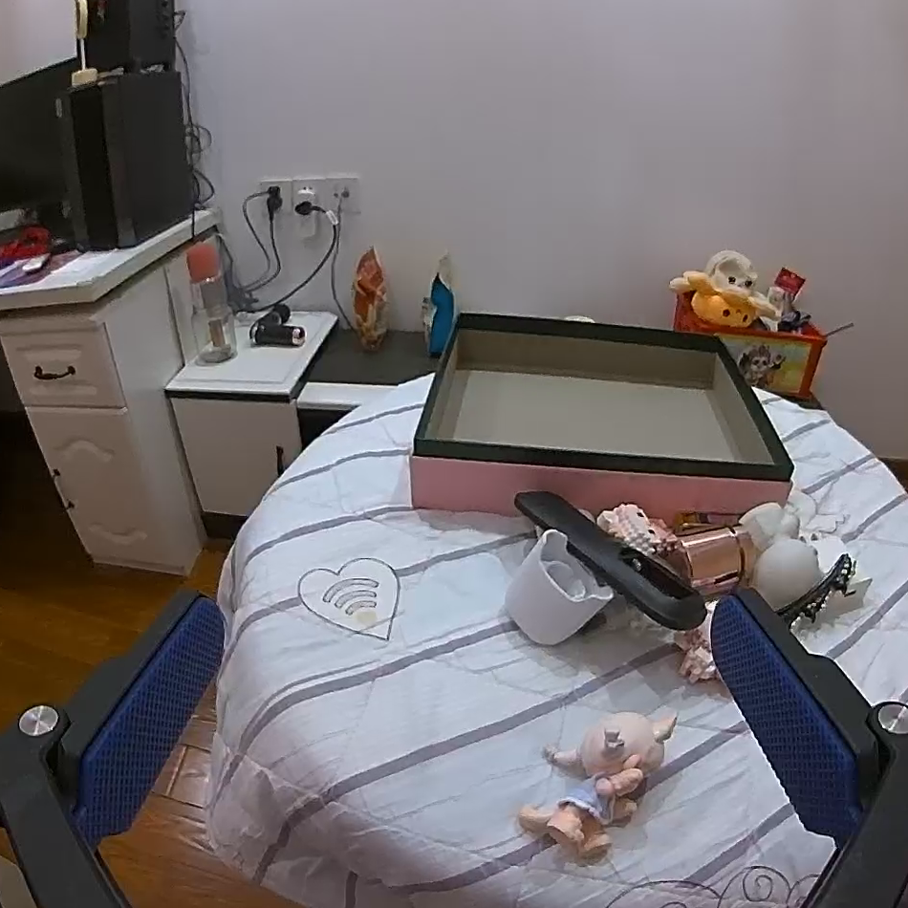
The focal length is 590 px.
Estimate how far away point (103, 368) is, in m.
0.964
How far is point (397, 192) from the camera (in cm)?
131.1
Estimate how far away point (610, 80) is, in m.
1.134
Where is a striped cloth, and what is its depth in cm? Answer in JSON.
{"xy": [381, 714], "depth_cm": 28.9}
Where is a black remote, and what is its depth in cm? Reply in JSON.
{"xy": [611, 561], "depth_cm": 32.6}
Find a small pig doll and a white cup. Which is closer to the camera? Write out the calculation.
Small pig doll: at (596, 781), depth ≈ 23.2 cm
White cup: at (553, 587), depth ≈ 31.9 cm
Depths: 23.2 < 31.9
Answer: small pig doll
